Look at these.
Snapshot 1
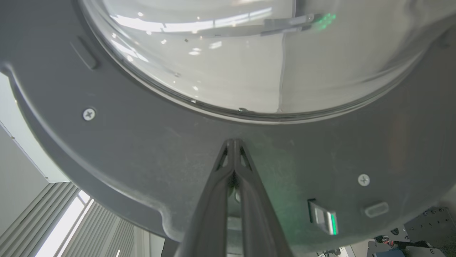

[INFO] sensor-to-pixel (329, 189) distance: 11.2 cm
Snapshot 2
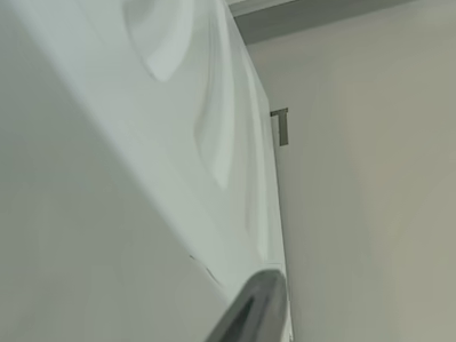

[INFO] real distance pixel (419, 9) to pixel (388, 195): 37.4 cm
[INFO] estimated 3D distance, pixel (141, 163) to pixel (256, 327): 21.3 cm
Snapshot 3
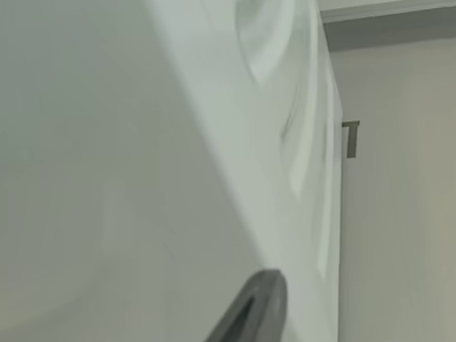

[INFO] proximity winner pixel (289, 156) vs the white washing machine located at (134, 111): the white washing machine located at (134, 111)
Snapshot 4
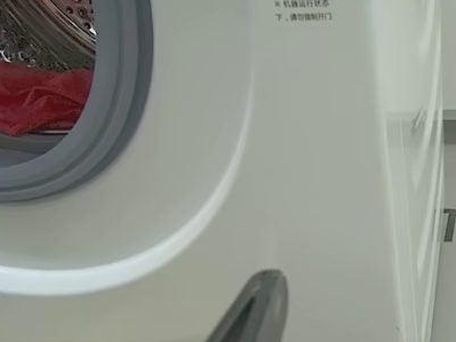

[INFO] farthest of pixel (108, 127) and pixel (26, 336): pixel (26, 336)
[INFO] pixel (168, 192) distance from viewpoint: 38.1 cm
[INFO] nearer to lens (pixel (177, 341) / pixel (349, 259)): pixel (349, 259)
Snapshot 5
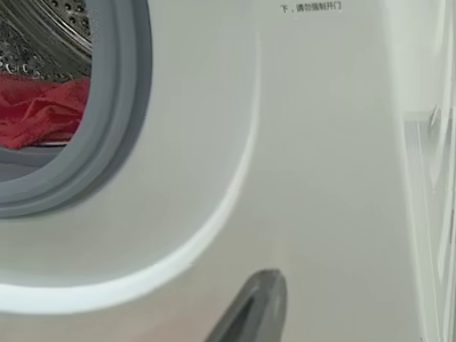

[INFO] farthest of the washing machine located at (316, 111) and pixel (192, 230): pixel (192, 230)
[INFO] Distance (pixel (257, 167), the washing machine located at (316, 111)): 4.8 cm
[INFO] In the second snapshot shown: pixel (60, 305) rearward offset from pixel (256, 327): 26.1 cm
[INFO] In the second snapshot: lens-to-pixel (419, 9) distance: 81.1 cm
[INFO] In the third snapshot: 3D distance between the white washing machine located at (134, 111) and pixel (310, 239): 19.7 cm
